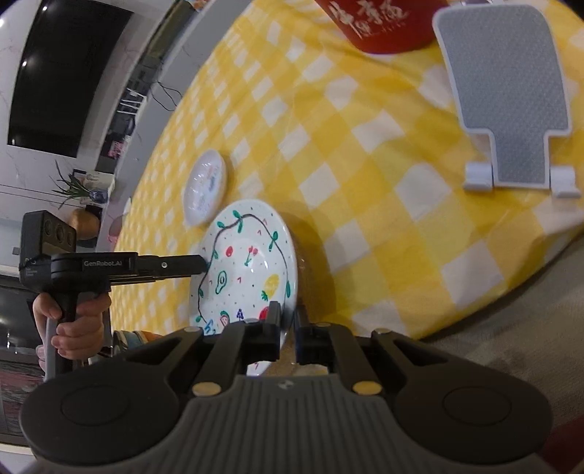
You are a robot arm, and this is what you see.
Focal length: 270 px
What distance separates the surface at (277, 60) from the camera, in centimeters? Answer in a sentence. In camera coordinates, the surface at (277, 60) has a depth of 28.8 cm.
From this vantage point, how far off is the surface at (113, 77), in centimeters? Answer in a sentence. The distance from the camera to the surface at (113, 77) is 132.3 cm.
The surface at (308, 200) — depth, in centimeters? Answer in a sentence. The distance from the camera to the surface at (308, 200) is 22.5 cm.
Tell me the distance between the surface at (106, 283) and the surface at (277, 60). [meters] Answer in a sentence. Measured point to point, the surface at (106, 283) and the surface at (277, 60) are 0.325 m apart.
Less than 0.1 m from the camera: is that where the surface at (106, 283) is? no
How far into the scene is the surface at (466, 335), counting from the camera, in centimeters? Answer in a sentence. The estimated depth of the surface at (466, 335) from the camera is 13.6 cm.
